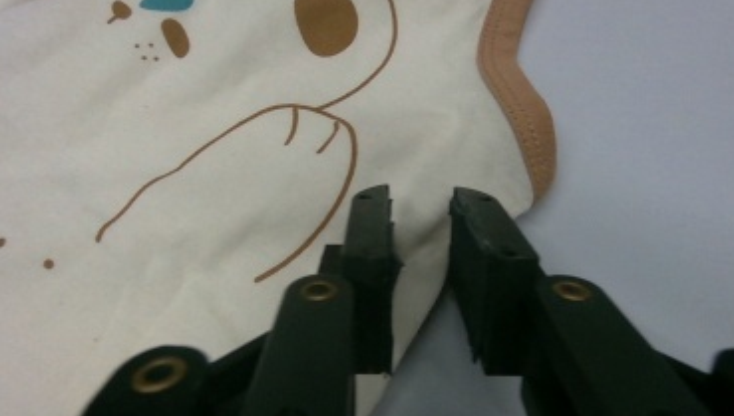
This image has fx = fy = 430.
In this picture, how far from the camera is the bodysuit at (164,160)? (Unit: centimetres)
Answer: About 11.3 centimetres.
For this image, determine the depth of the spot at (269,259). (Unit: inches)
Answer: About 3.8 inches.
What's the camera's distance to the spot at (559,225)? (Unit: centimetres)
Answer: About 11.5 centimetres.
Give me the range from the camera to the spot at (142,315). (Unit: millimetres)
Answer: About 95 millimetres.
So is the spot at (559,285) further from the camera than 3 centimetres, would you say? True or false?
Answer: True.
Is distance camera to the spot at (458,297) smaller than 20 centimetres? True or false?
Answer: True.
